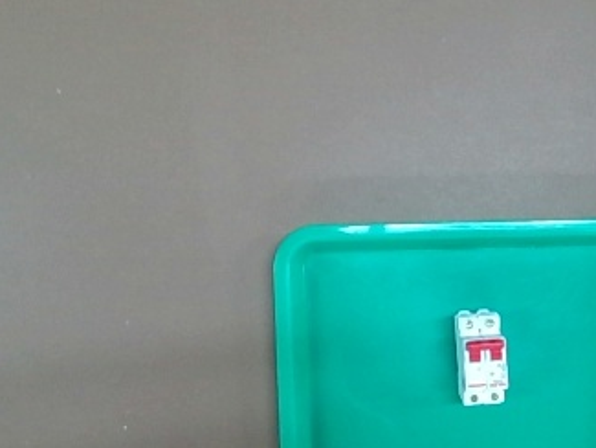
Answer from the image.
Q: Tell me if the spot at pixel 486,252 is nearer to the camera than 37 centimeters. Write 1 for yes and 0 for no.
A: 0
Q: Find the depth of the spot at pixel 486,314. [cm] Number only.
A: 60.2
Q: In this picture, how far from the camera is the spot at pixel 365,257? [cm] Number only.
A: 64.1
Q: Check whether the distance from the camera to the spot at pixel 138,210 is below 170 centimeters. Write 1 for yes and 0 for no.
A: 1
